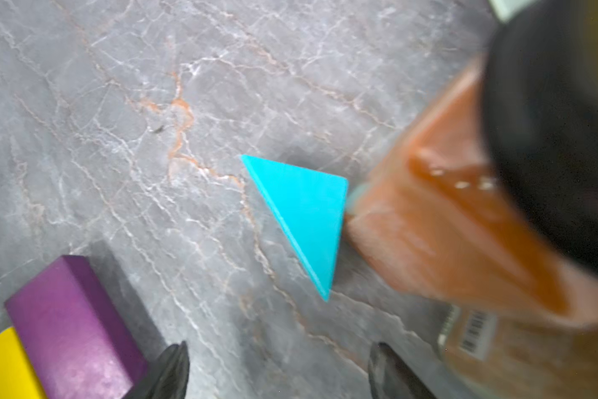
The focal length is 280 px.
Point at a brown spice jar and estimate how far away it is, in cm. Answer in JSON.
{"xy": [451, 228], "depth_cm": 5.1}
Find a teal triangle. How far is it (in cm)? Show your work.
Location: (307, 206)
Edges: (281, 229), (347, 190)
Apparent size = sqrt((347 - 281)^2 + (229 - 190)^2) = 77 px
Physical size ≈ 2.7 cm
Depth = focal length * physical size / apparent size = 280 * 2.7 / 77 = 9.8 cm
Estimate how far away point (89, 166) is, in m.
0.140
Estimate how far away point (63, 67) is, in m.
0.152
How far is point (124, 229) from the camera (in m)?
0.133
